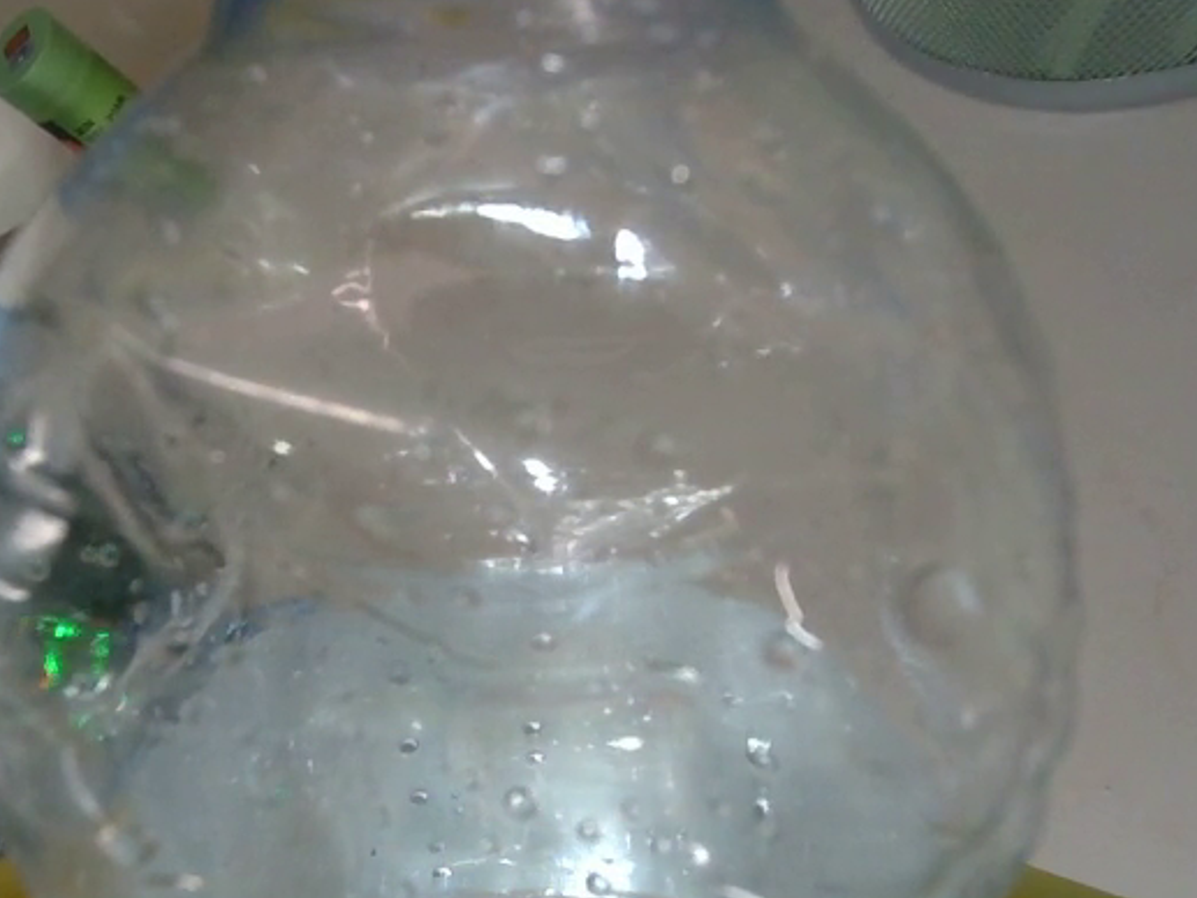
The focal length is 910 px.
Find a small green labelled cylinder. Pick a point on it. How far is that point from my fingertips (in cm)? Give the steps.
Where the fingertips would meet: at (525, 832), depth ≈ 9.4 cm
Small green labelled cylinder: at (45, 68), depth ≈ 44.5 cm
Forward = object depth - fingertip depth = 44.5 - 9.4 = 35.1 cm
Right of the fingertips ≈ -23.2 cm
Down from the fingertips ≈ -25.0 cm
Distance = √(forward² + right² + down²) = √(35.1² + (-23.2)² + (-25.0)²) = 48.9 cm
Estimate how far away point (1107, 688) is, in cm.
26.4
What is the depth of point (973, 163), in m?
0.327
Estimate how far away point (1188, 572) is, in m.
0.263
